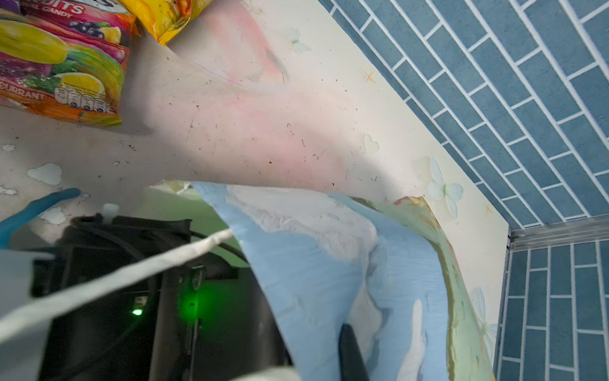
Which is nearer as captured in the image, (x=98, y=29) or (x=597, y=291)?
(x=98, y=29)

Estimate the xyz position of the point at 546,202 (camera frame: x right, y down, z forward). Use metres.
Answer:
(0.506, 0.023, 0.496)

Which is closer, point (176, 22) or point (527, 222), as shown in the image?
point (176, 22)

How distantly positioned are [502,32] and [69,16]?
51.2 centimetres

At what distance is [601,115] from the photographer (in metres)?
0.354

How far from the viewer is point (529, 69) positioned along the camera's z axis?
0.369 meters

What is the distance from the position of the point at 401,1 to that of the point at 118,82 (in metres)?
0.407

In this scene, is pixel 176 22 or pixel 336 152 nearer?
pixel 176 22

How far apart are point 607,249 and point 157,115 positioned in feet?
2.523

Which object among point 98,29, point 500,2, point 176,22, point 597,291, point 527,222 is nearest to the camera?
point 98,29

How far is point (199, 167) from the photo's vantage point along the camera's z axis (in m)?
0.303

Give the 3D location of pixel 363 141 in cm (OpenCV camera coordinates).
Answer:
(9.8, -7.5, 42.3)

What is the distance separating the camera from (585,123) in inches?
14.65

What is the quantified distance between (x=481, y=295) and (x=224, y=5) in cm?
60.7

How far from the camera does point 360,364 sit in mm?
73

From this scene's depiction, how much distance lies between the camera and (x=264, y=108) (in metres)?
0.360

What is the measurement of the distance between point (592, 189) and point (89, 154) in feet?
2.458

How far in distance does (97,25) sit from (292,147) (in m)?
0.216

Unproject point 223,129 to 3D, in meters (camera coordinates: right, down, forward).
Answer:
(-0.095, -0.067, 0.327)

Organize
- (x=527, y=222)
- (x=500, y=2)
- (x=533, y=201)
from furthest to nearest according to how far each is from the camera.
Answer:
(x=527, y=222), (x=533, y=201), (x=500, y=2)

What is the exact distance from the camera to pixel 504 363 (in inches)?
18.58

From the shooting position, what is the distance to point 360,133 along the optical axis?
425 millimetres

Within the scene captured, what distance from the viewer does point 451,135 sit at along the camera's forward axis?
0.514 meters
